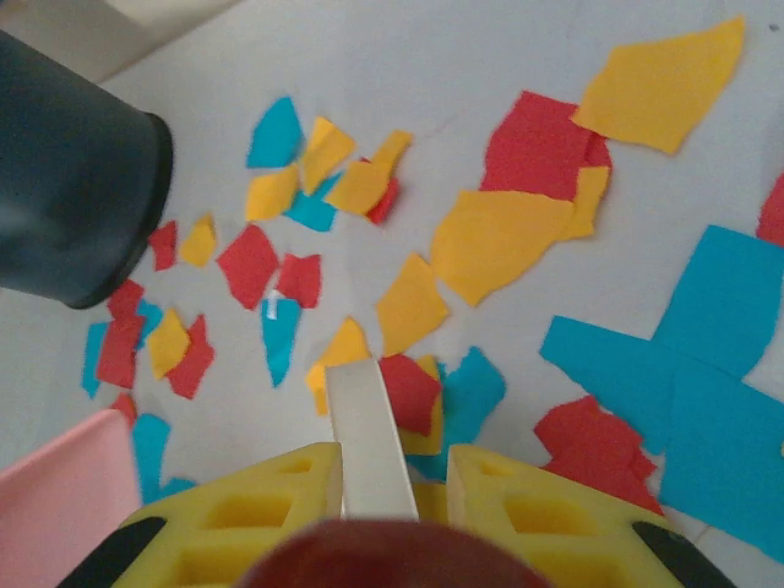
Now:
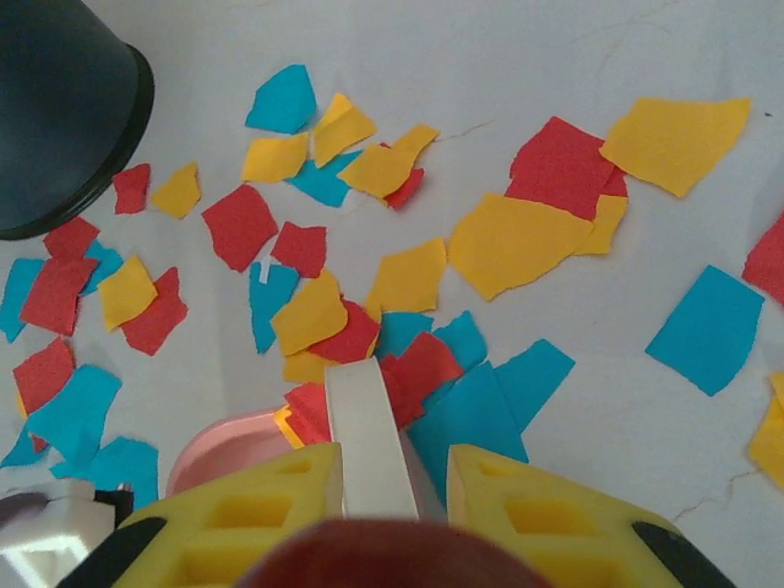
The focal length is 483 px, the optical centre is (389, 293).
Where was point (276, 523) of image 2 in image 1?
on the gripper
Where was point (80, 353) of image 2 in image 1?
[139, 403]
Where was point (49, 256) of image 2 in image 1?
[112, 318]
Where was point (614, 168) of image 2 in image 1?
[592, 135]
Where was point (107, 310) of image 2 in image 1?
[155, 362]
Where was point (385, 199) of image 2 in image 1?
[367, 215]
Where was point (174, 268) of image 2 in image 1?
[201, 315]
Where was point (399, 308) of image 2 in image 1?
[394, 328]
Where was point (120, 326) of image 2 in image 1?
[166, 375]
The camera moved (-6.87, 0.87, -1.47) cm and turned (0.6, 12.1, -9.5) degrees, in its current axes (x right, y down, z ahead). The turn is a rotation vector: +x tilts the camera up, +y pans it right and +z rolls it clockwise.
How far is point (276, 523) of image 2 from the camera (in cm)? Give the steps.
Match in image 1: it moves with the camera, so can't triangulate
Depth by eye: about 7.4 cm
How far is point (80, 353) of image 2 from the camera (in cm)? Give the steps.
Match in image 1: (139, 403)
Lens distortion: small
Corrected for the turn = (139, 403) rotated by (-0.6, -12.1, 9.5) degrees = (-28, 367)
Shift in x = -28 - 80 = -108 px
Pixels from centre = -28 - 389 = -417 px
Depth = (focal length * move right - pixels from centre * move ahead) / shift = (483 * (-6.87) - (-417) * (-1.47)) / (-108) = (-3318.21 - 612.99) / (-108) = -3931.2 / (-108) = 36.4 cm
